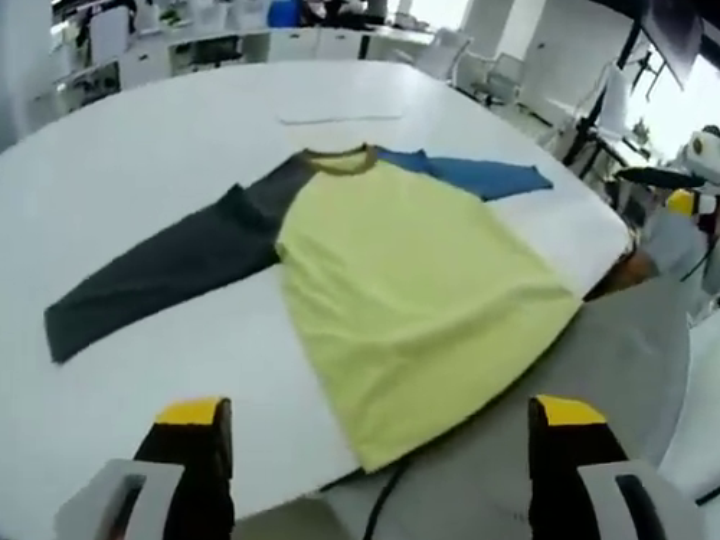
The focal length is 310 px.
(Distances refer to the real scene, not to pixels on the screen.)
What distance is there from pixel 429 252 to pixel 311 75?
0.788 metres

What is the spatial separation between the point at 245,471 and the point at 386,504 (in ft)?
0.382

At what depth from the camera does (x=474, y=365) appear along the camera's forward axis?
286mm

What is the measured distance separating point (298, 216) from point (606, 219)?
0.730m

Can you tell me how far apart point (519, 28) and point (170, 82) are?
450.2 cm

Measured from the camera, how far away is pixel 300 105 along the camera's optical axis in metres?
0.635

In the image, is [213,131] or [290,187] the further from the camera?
[213,131]

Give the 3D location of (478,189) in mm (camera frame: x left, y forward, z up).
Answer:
(-212, 507, 146)

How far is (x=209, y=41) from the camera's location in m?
2.146

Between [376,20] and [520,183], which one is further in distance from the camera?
[376,20]

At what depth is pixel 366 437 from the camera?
22.8cm

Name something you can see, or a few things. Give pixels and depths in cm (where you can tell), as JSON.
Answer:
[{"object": "faint pale rectangle", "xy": [337, 117], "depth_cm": 61.3}, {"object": "blue sleeve", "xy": [474, 172], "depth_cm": 54.9}, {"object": "dark grey sleeve", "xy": [157, 272], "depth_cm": 29.4}, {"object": "white table", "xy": [78, 164]}]

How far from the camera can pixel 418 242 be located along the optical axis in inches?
15.23

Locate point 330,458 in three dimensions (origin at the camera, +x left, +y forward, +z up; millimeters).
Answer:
(26, 214, -153)

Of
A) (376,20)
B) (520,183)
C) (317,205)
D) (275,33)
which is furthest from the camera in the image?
(376,20)

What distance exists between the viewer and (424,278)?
1.145 ft

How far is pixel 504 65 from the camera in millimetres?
2875

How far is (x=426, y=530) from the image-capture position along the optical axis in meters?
0.177
